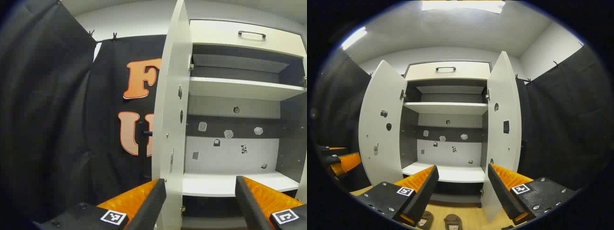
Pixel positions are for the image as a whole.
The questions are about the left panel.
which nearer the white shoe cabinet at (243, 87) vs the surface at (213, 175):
the white shoe cabinet at (243, 87)
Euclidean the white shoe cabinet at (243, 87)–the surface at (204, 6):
1592 mm
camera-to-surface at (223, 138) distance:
700 mm
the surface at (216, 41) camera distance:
477 mm
